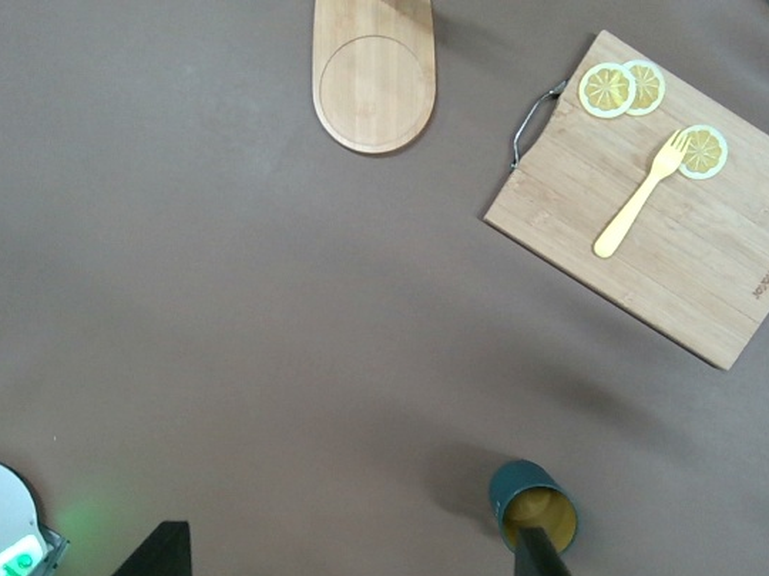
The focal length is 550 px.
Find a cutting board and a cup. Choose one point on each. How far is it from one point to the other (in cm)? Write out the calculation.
Cutting board: pixel (715, 248), depth ≈ 61.1 cm
Cup: pixel (531, 511), depth ≈ 64.4 cm
Difference in the image plane ≈ 36.1 cm
Depth difference = 64.4 − 61.1 = 3.3 cm
Straight-line distance = √(difference in the image plane² + depth difference²) = √(36.1² + 3.3²) = 36.3 cm
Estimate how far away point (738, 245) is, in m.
0.610
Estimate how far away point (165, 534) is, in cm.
14.0
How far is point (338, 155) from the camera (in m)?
0.629
